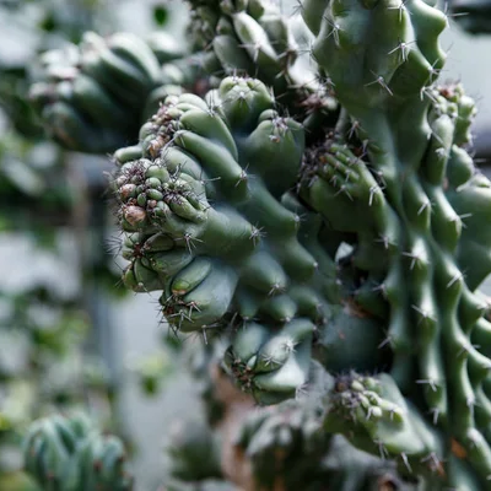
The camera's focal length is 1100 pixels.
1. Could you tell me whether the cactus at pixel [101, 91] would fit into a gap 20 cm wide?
Yes
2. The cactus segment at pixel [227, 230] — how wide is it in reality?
11.2 cm
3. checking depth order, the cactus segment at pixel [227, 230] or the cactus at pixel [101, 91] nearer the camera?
The cactus segment
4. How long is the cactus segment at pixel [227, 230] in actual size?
19.3 cm
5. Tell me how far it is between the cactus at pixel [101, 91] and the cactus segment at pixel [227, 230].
24.0 cm
